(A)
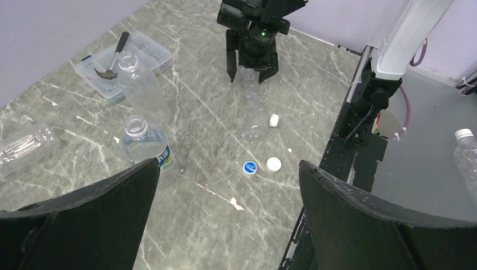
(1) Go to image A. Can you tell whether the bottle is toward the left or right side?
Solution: left
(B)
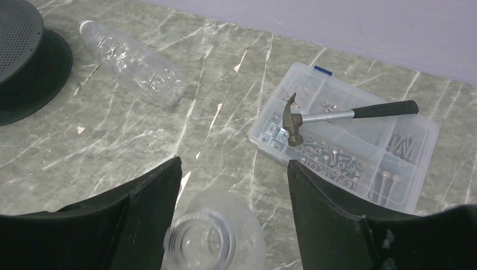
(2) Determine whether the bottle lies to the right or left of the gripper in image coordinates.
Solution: left
